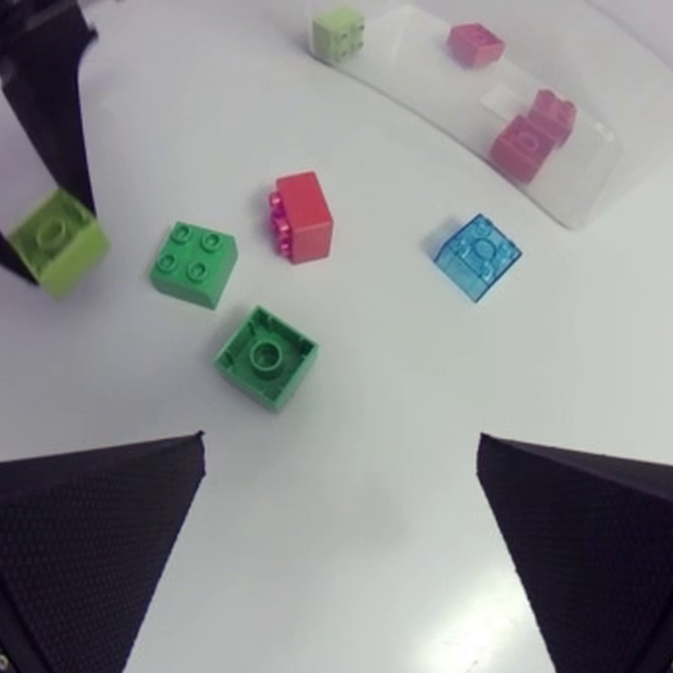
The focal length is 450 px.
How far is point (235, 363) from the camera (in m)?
0.19
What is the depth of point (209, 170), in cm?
23.6
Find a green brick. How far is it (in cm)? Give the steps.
Position in the image: (266, 357)
Opposite edges: (244, 390), (287, 326)
Apparent span = √((287 - 244)² + (390 - 326)²) = 77 px
Real span ≈ 3.3 cm
Distance from the camera = focal length × real span / apparent span = 450 × 3.3 / 77 = 19.3 cm
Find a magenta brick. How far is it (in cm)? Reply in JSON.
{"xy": [475, 46], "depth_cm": 19.0}
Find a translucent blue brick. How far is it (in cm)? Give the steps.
Position in the image: (479, 254)
Opposite edges: (456, 235), (499, 278)
Apparent span = √((499 - 456)² + (278 - 235)²) = 61 px
Real span ≈ 3.0 cm
Distance from the camera = focal length × real span / apparent span = 450 × 3.0 / 61 = 22.1 cm
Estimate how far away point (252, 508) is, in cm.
18.0
